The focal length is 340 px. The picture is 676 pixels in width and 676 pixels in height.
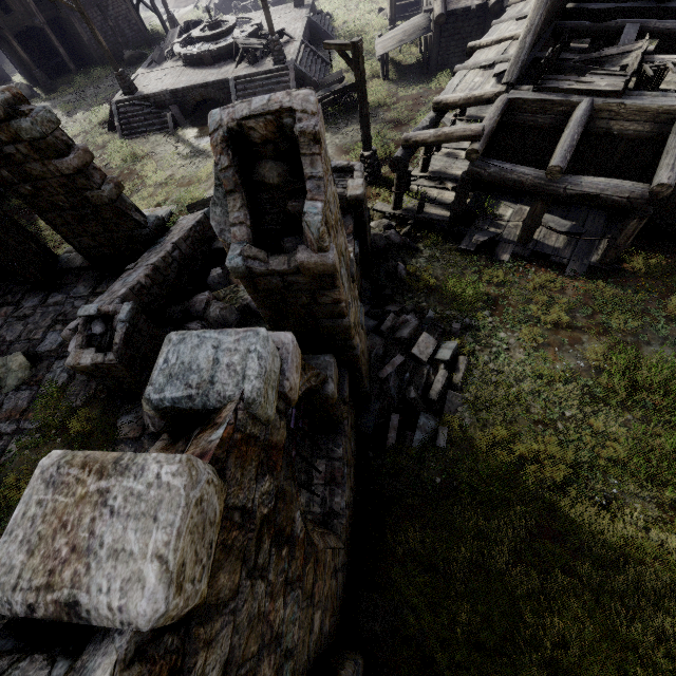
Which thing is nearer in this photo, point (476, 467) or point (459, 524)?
point (459, 524)

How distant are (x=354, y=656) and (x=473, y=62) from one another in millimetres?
16600

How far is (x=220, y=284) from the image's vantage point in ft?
33.0

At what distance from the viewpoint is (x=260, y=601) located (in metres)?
2.31

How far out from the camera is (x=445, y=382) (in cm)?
821

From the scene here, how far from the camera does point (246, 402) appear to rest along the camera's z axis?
226cm

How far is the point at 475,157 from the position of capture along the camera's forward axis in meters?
9.70

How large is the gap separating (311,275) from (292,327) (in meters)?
1.31

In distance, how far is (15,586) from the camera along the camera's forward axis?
4.58ft

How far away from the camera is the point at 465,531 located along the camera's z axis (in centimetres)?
589

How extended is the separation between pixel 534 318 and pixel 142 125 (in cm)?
2512

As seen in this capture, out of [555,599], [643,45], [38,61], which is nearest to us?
[555,599]

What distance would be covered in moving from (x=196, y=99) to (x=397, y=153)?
670 inches

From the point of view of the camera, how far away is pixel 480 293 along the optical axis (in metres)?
9.89

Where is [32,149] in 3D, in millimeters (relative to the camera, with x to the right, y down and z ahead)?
(-7598, -4685, 8398)

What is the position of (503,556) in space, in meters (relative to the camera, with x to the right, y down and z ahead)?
(2.66, 3.50, 5.43)

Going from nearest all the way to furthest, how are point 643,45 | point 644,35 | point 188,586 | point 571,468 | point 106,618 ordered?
point 106,618 < point 188,586 < point 571,468 < point 643,45 < point 644,35

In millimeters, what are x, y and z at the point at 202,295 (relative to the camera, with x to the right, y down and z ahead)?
(-3736, -1178, 9305)

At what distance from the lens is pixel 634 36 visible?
34.4 feet

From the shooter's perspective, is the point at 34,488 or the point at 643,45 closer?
the point at 34,488

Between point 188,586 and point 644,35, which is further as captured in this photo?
point 644,35

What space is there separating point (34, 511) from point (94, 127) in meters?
30.9

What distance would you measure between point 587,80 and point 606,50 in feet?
6.14
